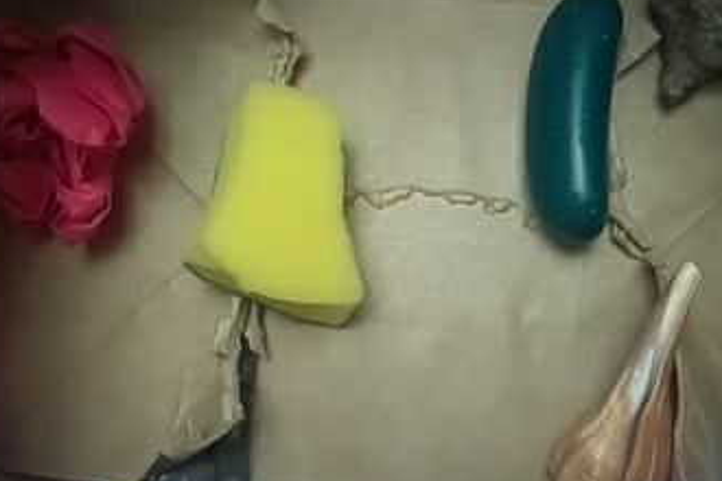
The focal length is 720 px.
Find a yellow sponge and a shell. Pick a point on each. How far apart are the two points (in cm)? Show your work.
Yellow sponge: at (276, 241), depth ~ 18.4 cm
Shell: at (611, 462), depth ~ 19.7 cm
Offset in the image plane ~ 10.7 cm
Depth offset = 19.7 - 18.4 = 1.3 cm
Total distance = sqrt(offset in the image plane**2 + depth offset**2) = sqrt(10.7**2 + 1.3**2) = 10.8 cm
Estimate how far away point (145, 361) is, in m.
0.22
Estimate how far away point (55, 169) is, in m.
0.20
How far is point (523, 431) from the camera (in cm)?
22.1
